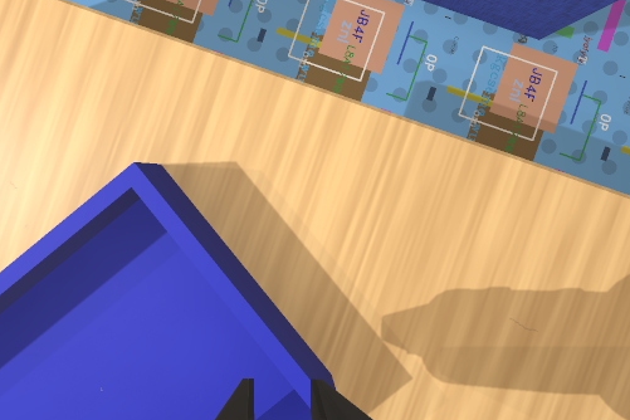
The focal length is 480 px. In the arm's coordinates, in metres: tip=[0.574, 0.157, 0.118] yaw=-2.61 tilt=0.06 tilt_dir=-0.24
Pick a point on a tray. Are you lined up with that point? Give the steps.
Tray: at (97, 352)
Where the gripper would land: (280, 362)
Offset right in the picture ≈ -0.084 m
Offset up in the picture ≈ -0.014 m, after correcting for the viewing angle (in raw pixels, the point is above the landing spot)
Picture right, in the arm's axes = (cos(yaw), sin(yaw)) = (cos(-2.61), sin(-2.61)) = (-0.862, -0.507)
Picture up, in the arm's axes = (-sin(yaw), cos(yaw)) = (0.507, -0.862)
Move = offset right · picture right + offset up · picture up = -0.084 · (-0.862, -0.507) + (-0.014) · (0.507, -0.862) = (0.065, 0.055) m
Target = tip + move = (0.574, 0.157) + (0.065, 0.055) = (0.639, 0.212) m
Distance to move = √(0.065² + 0.055²) = 0.085 m
Lined up (within 0.02 m)? 0.085 ≥ 0.02, so no
